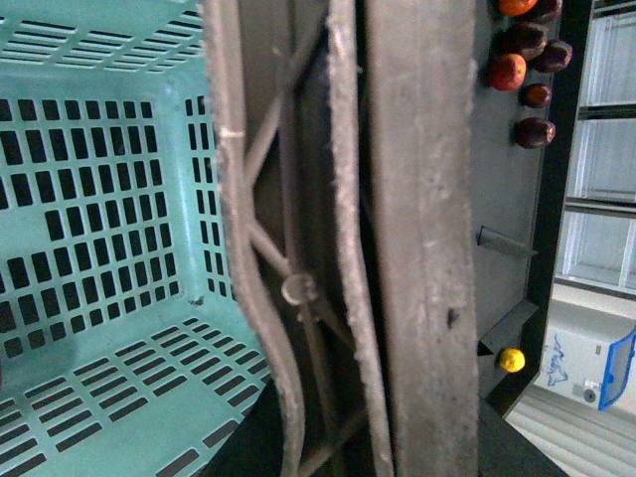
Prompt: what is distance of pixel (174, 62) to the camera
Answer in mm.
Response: 281 mm.

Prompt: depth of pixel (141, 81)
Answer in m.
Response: 0.28 m.

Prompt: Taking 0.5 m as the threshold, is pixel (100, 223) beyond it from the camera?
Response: No.

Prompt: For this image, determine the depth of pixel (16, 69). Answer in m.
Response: 0.23 m.

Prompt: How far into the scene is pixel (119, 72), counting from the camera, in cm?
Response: 27 cm.

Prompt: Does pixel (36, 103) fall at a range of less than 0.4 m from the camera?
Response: Yes.

